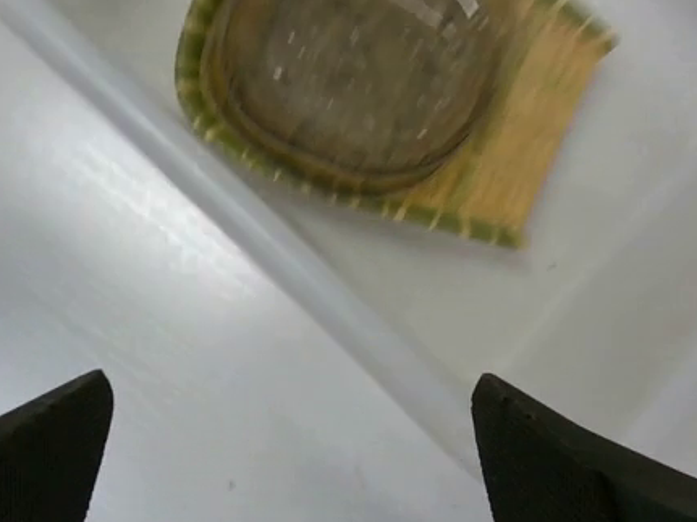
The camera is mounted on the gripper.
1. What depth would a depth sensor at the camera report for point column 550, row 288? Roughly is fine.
The depth is 367 mm.
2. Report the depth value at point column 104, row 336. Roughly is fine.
Roughly 353 mm from the viewpoint.
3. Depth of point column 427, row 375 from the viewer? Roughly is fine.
I'd say 358 mm.
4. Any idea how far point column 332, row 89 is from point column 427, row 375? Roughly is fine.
Looks like 166 mm.
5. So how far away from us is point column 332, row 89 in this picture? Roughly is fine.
Estimated at 349 mm.
